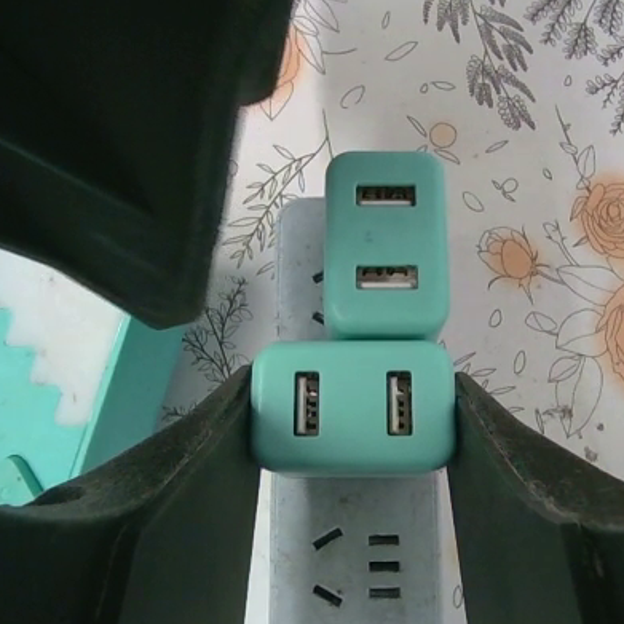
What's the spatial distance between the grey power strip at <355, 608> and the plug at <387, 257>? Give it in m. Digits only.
0.090
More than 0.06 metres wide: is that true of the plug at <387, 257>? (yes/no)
no
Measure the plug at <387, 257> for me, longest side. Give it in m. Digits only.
0.040
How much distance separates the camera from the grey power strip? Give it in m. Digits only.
0.155
